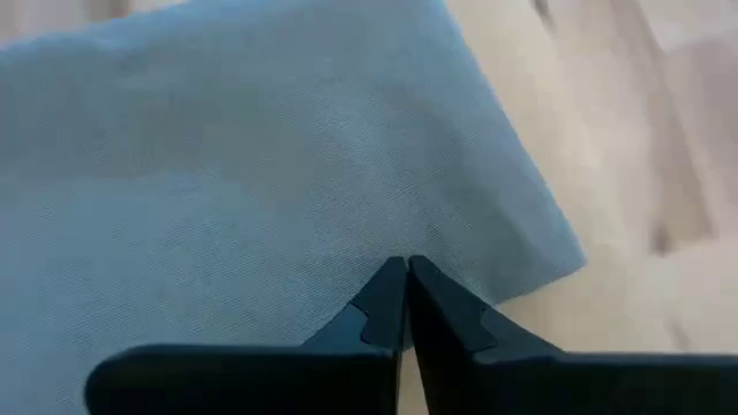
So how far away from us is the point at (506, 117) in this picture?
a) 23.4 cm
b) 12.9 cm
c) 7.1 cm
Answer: b
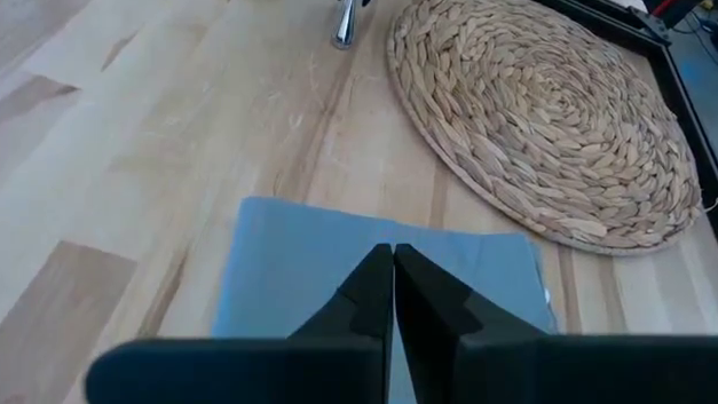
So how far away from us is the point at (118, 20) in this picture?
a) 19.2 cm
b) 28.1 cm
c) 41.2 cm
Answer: b
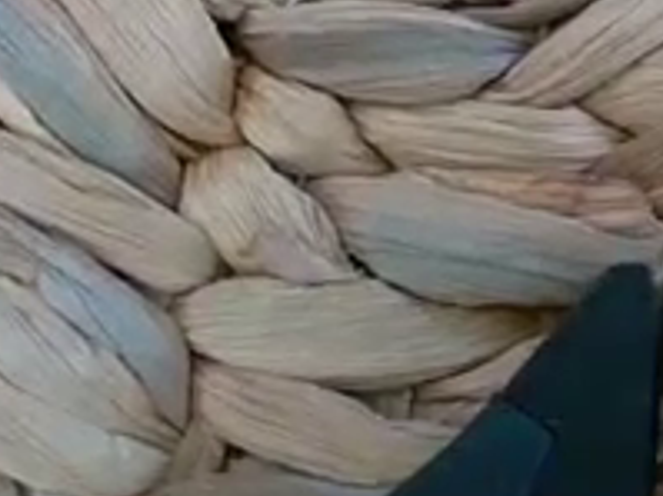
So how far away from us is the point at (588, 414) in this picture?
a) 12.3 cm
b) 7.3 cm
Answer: b
